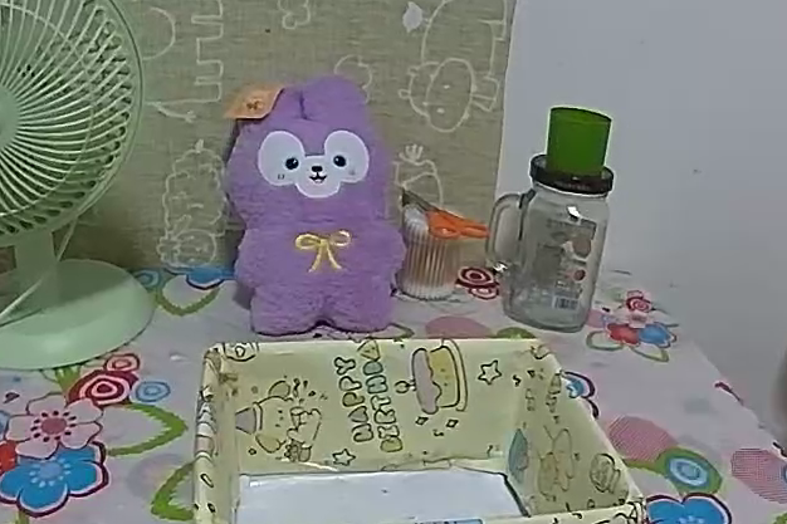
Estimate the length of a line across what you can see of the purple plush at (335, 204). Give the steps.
Real size ≈ 13.4 cm
Endpoints: (234, 212), (395, 200)
Size in pixels = √((395 − 234)² + (212 − 200)²) = 161 px
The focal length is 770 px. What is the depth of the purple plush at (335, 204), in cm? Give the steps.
Distance from the camera = focal length × real size / size in pixels = 770 × 13.4 / 161 = 64.1 cm
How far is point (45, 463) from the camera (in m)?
0.48
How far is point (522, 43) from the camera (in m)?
0.65
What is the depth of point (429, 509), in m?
0.44
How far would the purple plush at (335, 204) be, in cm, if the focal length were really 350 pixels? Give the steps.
Distance from the camera = focal length × real size / size in pixels = 350 × 13.4 / 161 = 29.1 cm
